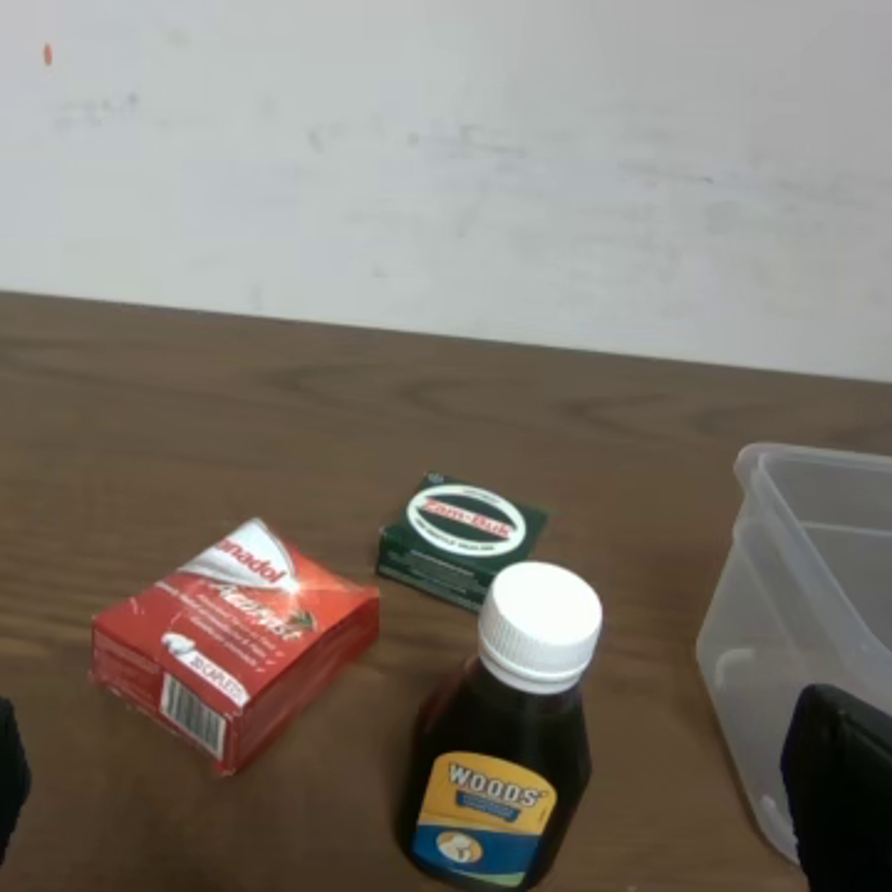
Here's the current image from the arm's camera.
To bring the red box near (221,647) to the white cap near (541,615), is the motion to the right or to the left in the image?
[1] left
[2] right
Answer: 2
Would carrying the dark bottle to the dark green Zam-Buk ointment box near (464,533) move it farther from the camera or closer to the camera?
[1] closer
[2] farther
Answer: 2
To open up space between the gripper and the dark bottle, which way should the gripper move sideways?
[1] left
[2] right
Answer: 1
